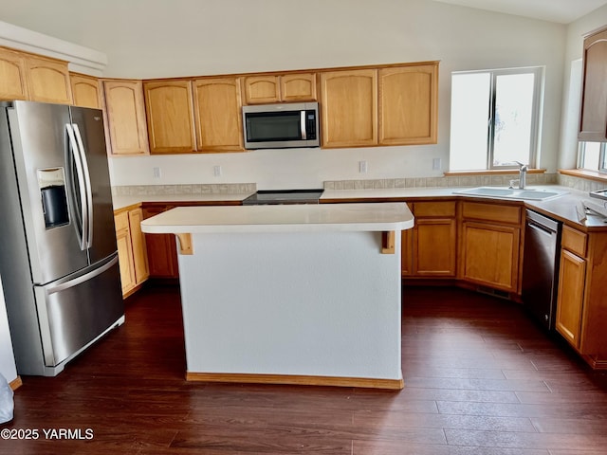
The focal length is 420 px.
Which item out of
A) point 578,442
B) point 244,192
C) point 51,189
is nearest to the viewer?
point 578,442

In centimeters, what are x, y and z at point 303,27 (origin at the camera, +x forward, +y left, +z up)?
(414, 0, 196)

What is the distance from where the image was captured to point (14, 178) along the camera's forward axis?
7.93 ft

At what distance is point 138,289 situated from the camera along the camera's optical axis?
13.7 ft

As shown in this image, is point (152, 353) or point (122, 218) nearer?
point (152, 353)

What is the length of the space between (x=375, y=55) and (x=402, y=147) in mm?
923

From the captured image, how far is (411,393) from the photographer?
2.32 meters

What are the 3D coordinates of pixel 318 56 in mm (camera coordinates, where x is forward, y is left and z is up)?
(4176, -145, 1684)

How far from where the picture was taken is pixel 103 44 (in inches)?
171

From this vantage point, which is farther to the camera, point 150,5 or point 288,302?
point 150,5

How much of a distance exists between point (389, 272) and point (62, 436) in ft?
6.04

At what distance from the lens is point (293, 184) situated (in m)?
4.45

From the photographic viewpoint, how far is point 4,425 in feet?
7.16

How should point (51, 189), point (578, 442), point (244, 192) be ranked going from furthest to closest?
point (244, 192) → point (51, 189) → point (578, 442)

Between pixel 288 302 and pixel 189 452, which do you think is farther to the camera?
pixel 288 302

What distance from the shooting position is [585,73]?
2859 mm

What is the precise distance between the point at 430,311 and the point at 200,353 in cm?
188

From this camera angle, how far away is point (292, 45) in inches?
165

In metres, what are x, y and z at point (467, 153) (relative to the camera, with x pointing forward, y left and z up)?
(4.27, -1.65, 0.75)

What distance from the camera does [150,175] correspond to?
15.1ft

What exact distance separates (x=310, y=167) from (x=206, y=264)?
2.25 meters

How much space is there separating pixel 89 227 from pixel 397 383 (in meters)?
2.21

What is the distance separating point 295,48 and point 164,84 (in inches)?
52.0
